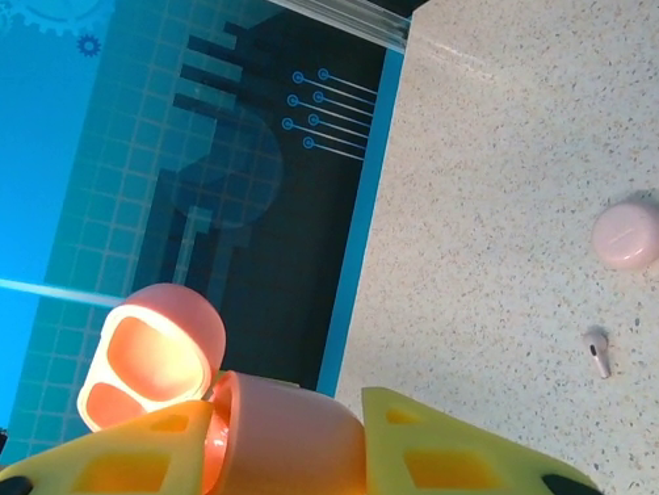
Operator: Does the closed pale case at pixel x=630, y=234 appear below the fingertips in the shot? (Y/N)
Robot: N
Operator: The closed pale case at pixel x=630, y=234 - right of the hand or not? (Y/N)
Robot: Y
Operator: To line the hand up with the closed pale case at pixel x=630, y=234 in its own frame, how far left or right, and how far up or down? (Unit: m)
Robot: right: 0.245 metres and down: 0.088 metres
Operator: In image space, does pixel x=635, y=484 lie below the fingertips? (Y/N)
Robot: Y
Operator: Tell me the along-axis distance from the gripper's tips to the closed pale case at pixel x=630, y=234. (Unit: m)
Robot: 0.249 metres
